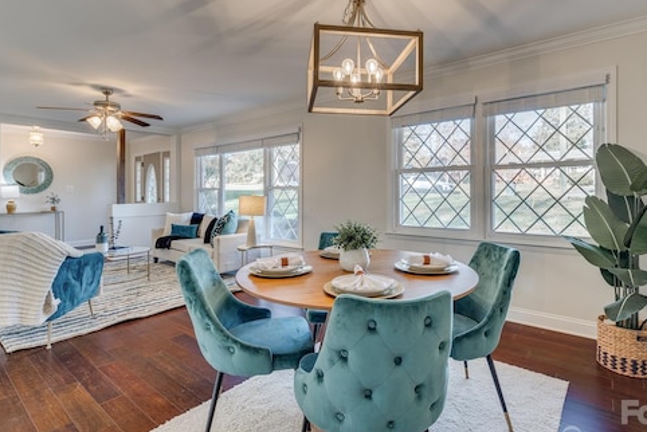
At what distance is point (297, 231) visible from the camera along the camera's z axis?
16.4 ft

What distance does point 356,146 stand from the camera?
4143mm

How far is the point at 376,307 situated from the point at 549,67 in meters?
2.87

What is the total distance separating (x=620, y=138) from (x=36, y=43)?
15.3 ft

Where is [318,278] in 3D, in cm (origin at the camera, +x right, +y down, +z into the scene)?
(-2, 30, 180)

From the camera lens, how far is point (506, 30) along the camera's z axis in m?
2.65

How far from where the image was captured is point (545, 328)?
304cm

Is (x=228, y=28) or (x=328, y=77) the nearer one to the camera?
(x=228, y=28)

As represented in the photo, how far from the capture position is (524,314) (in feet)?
10.4

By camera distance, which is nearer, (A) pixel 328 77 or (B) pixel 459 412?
(B) pixel 459 412

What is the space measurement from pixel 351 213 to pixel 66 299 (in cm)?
276

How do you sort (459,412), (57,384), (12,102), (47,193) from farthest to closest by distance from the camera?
(47,193)
(12,102)
(57,384)
(459,412)

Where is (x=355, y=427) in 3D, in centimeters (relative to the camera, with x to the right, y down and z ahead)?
(10, 68, 123)

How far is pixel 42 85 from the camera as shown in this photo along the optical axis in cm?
407

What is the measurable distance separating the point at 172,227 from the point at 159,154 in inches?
119

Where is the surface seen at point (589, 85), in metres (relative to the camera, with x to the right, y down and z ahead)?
(2.06, -1.02, 2.70)

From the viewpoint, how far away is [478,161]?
3.27m

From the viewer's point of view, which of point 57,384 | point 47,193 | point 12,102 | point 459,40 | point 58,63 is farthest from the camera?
point 47,193

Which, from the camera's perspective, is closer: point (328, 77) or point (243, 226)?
point (328, 77)

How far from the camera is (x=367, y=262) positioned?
1.89 metres

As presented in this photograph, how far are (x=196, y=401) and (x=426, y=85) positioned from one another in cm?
331

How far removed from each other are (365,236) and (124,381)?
5.93ft

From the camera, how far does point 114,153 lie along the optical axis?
8.30 metres
